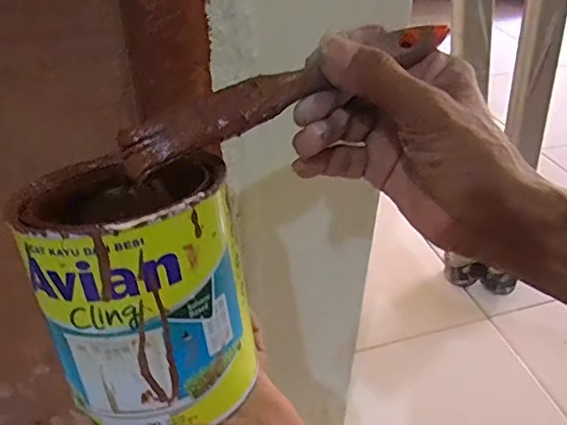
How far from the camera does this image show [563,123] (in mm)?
1588

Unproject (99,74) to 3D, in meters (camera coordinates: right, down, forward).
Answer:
(-0.139, -0.104, 0.404)

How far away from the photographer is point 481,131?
0.248 metres

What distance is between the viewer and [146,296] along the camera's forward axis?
0.232 meters

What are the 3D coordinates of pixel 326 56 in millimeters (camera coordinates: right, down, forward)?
(21, -75, 256)

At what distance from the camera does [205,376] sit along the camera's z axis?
10.26 inches

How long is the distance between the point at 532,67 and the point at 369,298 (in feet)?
1.296

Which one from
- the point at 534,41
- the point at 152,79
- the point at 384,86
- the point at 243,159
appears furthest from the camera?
the point at 534,41

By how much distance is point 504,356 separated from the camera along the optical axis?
0.741 m

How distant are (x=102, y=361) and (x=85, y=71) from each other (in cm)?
24.5

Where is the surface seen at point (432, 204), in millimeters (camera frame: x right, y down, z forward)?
(76, -4, 272)

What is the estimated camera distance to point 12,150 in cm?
43.1

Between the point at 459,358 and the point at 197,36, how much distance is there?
0.617 m

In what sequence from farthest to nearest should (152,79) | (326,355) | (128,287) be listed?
(326,355) → (152,79) → (128,287)

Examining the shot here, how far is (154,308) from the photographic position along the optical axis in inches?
9.24

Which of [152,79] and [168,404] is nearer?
[168,404]

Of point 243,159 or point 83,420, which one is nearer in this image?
point 83,420

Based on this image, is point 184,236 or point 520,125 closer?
point 184,236

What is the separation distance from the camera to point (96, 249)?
0.717ft

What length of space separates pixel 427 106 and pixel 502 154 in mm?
41

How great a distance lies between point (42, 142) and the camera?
431 mm

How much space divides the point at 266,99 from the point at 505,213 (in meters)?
0.125

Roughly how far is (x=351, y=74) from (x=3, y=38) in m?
0.276
